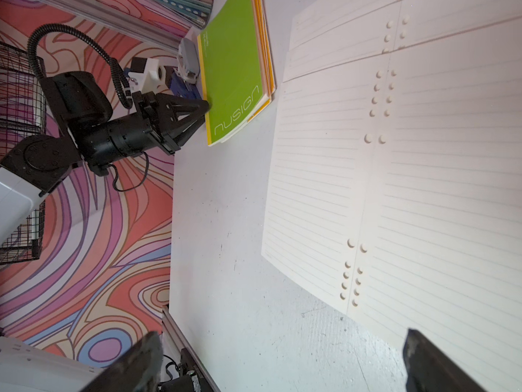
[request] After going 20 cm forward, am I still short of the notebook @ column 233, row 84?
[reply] yes
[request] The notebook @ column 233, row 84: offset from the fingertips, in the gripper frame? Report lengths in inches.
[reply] left: 3.4 in, up: 2.7 in, forward: 14.4 in
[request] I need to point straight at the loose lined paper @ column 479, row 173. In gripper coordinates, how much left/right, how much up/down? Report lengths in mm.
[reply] right: 123 mm, up: 33 mm
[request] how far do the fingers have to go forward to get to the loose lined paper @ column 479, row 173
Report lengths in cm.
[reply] 8.8 cm
